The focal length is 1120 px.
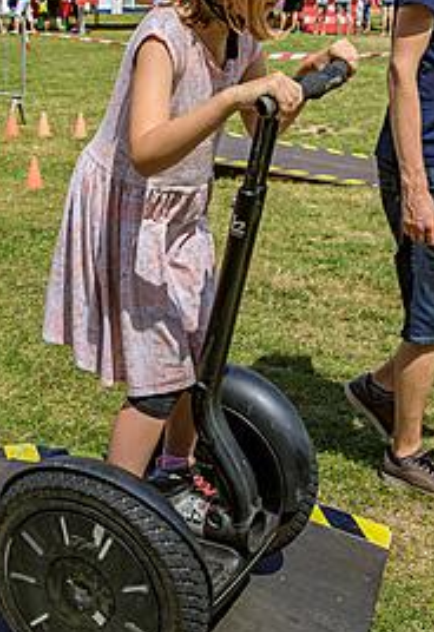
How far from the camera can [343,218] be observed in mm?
8226

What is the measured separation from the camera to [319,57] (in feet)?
8.26

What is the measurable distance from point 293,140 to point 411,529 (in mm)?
8604

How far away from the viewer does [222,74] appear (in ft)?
8.78

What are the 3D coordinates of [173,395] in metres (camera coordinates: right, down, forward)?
(-0.11, 0.20, 2.90)

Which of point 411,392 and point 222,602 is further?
point 411,392

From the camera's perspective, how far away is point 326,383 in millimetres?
5206

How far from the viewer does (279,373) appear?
528 cm

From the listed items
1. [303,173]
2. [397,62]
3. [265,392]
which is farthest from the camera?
[303,173]

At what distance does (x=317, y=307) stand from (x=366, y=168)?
3885 millimetres

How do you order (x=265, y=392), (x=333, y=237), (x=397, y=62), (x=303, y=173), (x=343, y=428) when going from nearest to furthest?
(x=265, y=392), (x=397, y=62), (x=343, y=428), (x=333, y=237), (x=303, y=173)

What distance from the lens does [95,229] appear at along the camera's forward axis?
276cm

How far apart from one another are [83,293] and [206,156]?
466 mm

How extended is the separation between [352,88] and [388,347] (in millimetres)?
12152

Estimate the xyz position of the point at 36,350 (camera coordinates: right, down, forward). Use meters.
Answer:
(-0.88, 0.17, 5.50)

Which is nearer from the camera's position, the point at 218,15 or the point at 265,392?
the point at 218,15

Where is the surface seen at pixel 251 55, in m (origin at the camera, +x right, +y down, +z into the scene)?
(0.09, -0.66, 2.79)

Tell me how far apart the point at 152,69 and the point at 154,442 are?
981mm

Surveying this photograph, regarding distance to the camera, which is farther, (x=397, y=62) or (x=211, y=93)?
(x=397, y=62)

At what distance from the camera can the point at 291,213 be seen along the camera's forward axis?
8.33 meters

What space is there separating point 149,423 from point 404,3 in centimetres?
161

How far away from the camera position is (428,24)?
3.52 metres

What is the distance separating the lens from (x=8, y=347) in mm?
5531
